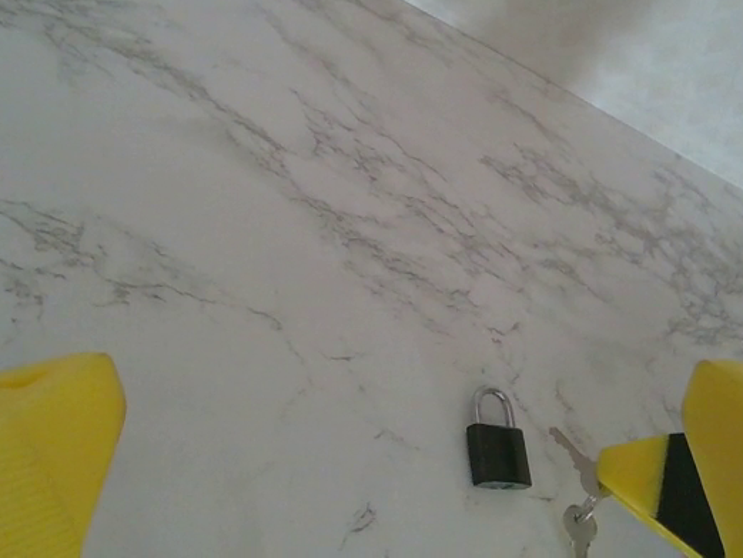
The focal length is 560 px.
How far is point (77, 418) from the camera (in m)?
0.083
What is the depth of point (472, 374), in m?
0.310
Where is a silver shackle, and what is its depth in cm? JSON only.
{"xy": [482, 393], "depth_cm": 30.0}
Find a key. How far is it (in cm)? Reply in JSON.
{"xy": [581, 528], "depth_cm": 28.8}
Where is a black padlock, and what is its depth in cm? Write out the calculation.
Position in the image: (499, 464)
Endpoints: (488, 388), (503, 488)
Span in pixels = √((503 − 488)² + (488 − 388)²) = 101 px
Real span ≈ 5.3 cm
Distance = focal length × real span ÷ span in pixels = 560 × 5.3 ÷ 101 = 29.4 cm
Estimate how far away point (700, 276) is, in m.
0.514
